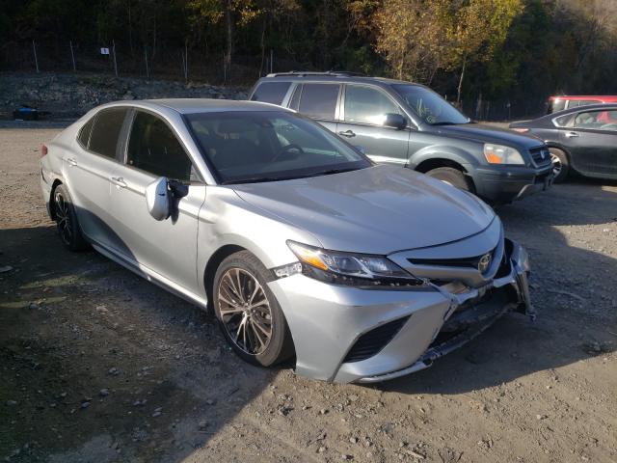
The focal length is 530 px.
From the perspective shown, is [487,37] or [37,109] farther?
[487,37]

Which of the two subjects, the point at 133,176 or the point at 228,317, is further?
the point at 133,176

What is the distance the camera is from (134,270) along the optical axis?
4449mm

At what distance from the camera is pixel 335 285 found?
9.48 ft

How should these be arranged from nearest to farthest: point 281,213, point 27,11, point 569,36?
point 281,213, point 27,11, point 569,36

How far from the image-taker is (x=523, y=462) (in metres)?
2.66

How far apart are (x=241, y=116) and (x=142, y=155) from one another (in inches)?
34.3

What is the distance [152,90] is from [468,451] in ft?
91.1

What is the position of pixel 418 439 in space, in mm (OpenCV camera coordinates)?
(586, 1102, 2832)

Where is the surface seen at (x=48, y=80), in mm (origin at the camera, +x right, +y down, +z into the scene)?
(-12383, -7191, 25438)

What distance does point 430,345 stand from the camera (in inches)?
121

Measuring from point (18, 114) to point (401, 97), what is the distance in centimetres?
1771

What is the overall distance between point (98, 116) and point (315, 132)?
212 cm

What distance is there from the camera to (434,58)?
91.9 feet

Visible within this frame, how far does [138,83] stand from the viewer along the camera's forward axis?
2794cm

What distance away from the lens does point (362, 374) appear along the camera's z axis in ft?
9.62

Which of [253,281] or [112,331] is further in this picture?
[112,331]

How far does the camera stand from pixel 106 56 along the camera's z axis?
3152cm

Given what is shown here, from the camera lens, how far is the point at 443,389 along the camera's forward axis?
325 centimetres

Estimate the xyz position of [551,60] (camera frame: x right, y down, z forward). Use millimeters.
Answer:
(22606, -15891, 49562)

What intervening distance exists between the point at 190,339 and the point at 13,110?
22.3 metres

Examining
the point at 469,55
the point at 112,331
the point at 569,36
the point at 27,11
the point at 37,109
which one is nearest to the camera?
the point at 112,331

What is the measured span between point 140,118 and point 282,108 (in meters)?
1.28
